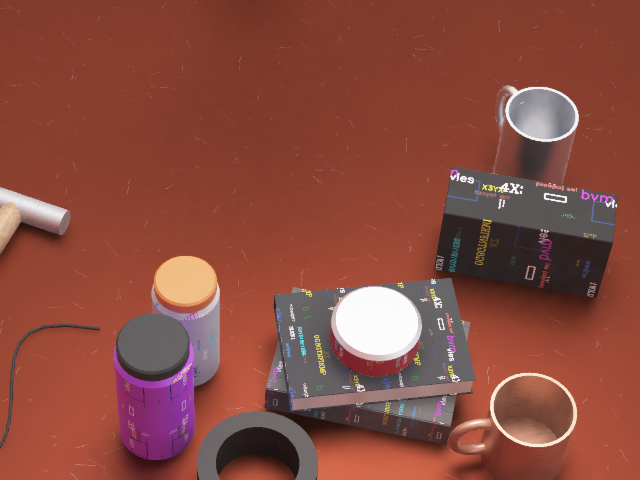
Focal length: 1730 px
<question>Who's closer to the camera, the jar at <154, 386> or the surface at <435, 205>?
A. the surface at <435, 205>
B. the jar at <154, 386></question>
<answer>B</answer>
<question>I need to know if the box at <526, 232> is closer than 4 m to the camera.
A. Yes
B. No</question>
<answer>A</answer>
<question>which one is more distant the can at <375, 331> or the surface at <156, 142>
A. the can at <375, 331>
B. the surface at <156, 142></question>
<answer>B</answer>
